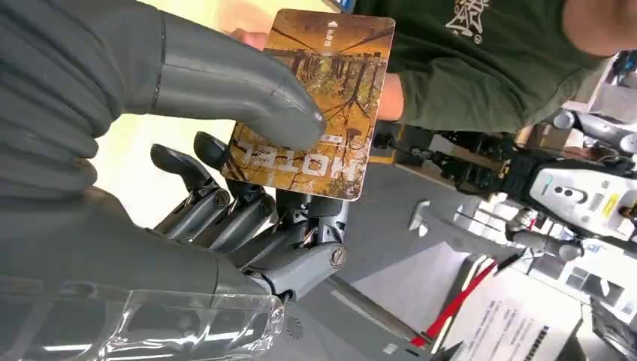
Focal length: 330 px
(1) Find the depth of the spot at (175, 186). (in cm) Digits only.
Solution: 39.8
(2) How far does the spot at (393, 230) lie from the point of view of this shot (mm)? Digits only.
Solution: 3015
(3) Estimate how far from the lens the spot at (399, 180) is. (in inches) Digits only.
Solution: 107.4
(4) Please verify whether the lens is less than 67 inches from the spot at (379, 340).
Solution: Yes.
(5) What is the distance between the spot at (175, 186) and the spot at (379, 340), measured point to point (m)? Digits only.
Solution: 1.075
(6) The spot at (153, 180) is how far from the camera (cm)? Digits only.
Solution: 37.4
